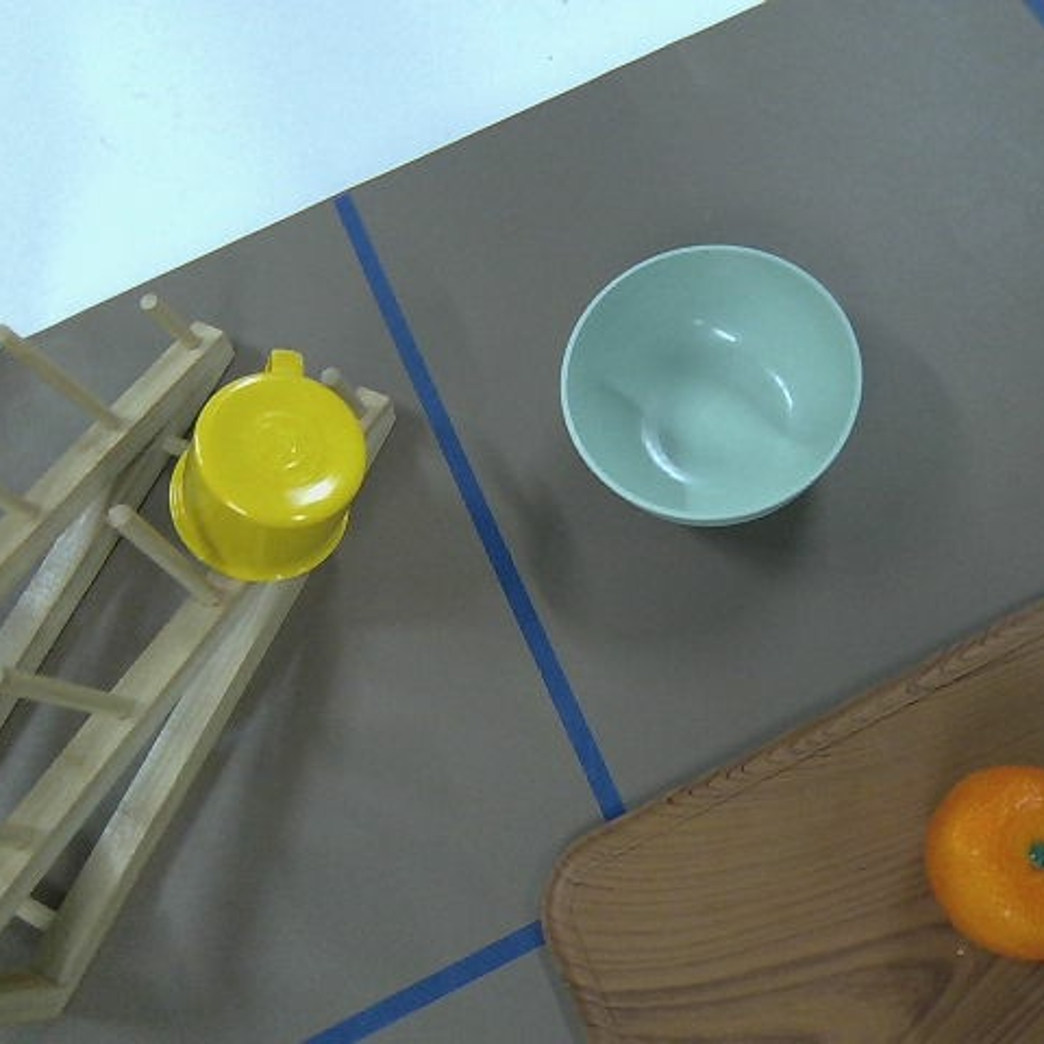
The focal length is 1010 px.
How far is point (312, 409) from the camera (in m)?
0.412
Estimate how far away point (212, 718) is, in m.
0.463
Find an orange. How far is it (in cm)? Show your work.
Pixel: (1021, 842)
Edges: (1023, 766), (1023, 958)
Size in pixels = 958 − 766 = 192 px
Physical size ≈ 6.9 cm
Distance from the camera = focal length × physical size ÷ size in pixels = 1010 × 6.9 ÷ 192 = 36.3 cm
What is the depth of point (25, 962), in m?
0.441
